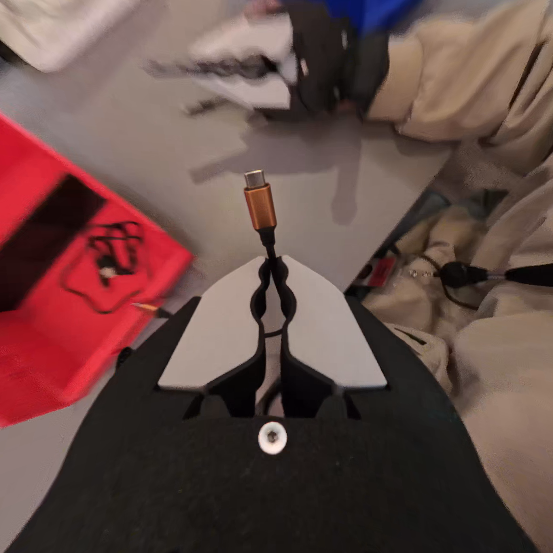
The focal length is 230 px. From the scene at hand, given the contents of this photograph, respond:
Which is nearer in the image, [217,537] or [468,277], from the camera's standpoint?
[217,537]

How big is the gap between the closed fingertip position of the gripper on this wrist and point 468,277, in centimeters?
23.1

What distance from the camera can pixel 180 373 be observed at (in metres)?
0.07

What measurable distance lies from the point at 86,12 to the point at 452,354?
0.68m

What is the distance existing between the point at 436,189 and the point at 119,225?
1.634ft

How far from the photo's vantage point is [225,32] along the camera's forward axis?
0.21 metres

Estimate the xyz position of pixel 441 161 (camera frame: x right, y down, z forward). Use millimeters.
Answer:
(238, -165, 333)

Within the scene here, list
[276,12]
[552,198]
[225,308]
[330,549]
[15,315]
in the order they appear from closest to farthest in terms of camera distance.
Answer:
[330,549], [225,308], [276,12], [552,198], [15,315]

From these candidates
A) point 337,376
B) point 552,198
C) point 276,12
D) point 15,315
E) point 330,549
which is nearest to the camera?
point 330,549

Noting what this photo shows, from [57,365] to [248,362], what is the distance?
32.9 cm

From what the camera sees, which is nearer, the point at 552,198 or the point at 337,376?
the point at 337,376

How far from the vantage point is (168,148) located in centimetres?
33.0

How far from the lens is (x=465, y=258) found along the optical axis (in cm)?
33.3

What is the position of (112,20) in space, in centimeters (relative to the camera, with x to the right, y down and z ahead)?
(-24.7, -38.6, 35.0)

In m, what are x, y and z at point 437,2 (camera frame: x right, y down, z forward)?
(0.248, -0.424, 0.359)

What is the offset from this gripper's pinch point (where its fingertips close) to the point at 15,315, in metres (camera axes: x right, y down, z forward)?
(-0.329, 0.060, 0.151)

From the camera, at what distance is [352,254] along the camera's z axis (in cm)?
31.9

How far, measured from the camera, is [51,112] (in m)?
0.33

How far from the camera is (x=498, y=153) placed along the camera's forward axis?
318 millimetres

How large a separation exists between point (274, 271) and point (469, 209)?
0.44 meters

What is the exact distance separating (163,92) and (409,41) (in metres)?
0.33

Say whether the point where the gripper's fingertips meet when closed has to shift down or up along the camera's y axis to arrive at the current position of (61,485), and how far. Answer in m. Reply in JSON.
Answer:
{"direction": "down", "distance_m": 0.051}

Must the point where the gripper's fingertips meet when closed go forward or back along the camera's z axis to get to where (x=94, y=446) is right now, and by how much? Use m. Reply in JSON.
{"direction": "back", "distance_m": 0.092}

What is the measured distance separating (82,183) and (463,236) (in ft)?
1.65

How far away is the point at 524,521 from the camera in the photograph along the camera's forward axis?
150mm

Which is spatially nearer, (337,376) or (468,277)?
(337,376)

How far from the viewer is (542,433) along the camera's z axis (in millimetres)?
154
